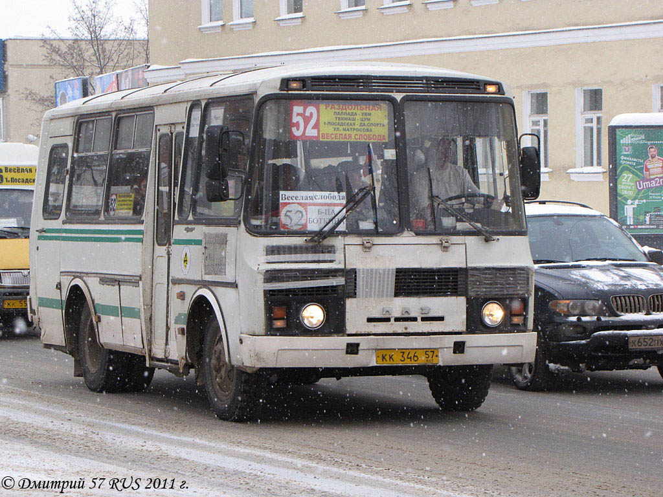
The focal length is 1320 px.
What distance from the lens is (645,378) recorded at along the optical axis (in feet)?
46.1

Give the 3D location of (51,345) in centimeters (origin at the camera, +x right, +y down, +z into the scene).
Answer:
(-295, 103, 1385)

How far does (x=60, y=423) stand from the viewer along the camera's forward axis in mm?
10180

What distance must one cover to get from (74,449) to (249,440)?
1249mm

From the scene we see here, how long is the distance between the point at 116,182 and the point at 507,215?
3931 millimetres

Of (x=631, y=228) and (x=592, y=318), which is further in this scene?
(x=631, y=228)

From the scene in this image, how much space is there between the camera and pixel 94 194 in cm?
1275

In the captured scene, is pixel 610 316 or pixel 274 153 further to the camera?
pixel 610 316

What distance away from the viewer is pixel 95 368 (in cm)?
1292

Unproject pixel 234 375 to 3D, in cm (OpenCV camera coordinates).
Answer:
(-75, 98, 1016)

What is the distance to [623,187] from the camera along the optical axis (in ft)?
69.7

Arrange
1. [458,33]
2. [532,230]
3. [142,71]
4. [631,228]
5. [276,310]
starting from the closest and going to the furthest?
[276,310], [532,230], [631,228], [458,33], [142,71]

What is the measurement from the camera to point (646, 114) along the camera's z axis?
2139cm

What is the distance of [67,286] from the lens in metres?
13.2

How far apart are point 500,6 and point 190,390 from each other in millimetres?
19401

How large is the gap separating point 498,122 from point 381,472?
3574 millimetres

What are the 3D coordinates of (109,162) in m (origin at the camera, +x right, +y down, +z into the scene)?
(-2.11, -0.82, 12.55)

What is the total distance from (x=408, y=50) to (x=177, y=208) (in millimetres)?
21388

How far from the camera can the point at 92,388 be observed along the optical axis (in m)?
12.9

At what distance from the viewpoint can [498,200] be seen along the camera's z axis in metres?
10.4

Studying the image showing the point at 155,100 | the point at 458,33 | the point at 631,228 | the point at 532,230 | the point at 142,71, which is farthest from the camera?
the point at 142,71

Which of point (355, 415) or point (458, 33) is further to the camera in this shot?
point (458, 33)

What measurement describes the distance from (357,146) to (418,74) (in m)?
0.83
